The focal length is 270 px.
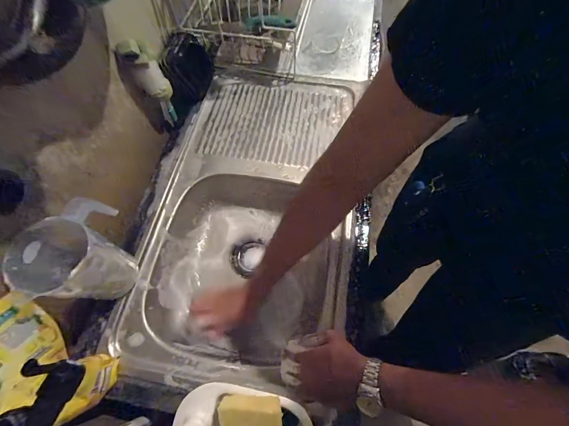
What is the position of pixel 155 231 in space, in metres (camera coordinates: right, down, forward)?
(-0.270, 0.038, 0.566)

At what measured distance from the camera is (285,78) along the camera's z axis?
0.737 metres

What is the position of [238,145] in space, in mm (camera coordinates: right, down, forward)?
(-112, -165, 660)

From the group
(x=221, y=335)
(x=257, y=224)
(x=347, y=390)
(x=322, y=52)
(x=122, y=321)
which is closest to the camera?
(x=347, y=390)

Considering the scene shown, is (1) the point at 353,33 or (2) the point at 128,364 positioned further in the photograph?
(1) the point at 353,33

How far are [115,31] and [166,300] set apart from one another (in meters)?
0.503

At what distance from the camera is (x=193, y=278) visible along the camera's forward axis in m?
0.611

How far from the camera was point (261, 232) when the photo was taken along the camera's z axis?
25.85 inches

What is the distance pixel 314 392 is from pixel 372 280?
0.211 meters

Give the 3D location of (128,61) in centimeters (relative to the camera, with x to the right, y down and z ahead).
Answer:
(-28.4, -27.6, 49.4)

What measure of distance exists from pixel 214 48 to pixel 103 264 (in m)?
0.627

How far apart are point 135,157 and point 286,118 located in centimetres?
36.4

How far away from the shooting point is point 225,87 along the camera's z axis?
2.383 ft

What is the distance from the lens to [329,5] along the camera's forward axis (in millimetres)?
855

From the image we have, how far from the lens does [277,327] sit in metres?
0.582

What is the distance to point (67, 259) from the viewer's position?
0.454m

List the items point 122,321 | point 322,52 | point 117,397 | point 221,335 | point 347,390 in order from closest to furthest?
point 347,390
point 117,397
point 122,321
point 221,335
point 322,52

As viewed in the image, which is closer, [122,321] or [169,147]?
[122,321]

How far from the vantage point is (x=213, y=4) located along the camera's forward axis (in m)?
0.776

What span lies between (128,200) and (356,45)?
739 mm

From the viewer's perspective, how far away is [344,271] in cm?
52.2

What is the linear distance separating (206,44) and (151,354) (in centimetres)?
73.5

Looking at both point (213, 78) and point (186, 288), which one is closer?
point (186, 288)
